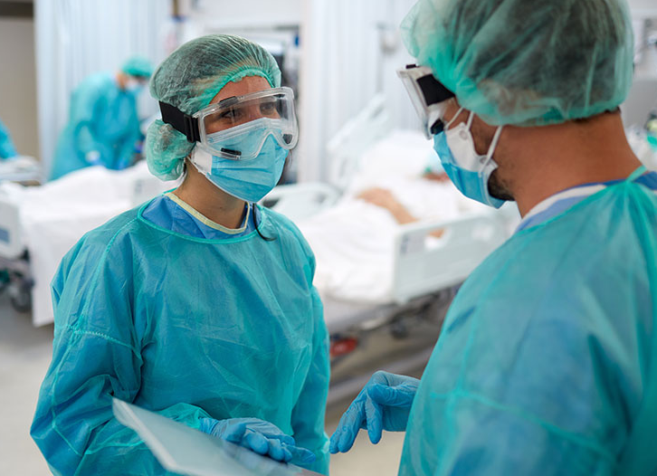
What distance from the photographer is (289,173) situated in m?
6.04

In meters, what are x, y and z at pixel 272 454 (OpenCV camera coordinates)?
(-0.09, 0.35, 1.05)

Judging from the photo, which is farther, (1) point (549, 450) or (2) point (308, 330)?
(2) point (308, 330)

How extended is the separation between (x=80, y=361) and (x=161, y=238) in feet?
0.91

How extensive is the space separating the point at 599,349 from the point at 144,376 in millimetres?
854

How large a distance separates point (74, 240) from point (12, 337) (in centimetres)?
78

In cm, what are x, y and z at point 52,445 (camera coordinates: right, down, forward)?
(-49, 37, 115)

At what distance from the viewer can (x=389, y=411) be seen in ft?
3.95

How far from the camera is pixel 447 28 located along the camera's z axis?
0.88 metres

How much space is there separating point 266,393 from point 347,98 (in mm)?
4005

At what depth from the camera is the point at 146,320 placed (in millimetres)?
1224

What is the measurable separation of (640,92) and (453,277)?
1713 mm

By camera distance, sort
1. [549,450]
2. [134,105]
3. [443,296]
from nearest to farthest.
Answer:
1. [549,450]
2. [443,296]
3. [134,105]

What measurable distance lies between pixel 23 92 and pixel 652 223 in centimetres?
781

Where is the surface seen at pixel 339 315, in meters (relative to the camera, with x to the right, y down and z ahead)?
(0.05, 0.35, 2.97)

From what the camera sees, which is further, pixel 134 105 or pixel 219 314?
pixel 134 105

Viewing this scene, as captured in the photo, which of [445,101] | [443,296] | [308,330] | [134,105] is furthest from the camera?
[134,105]

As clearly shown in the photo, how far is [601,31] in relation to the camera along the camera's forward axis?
0.80 metres

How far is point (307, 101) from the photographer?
490 cm

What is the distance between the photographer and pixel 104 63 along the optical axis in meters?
6.20

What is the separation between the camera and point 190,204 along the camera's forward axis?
1359 millimetres

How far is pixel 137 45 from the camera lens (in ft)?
21.3
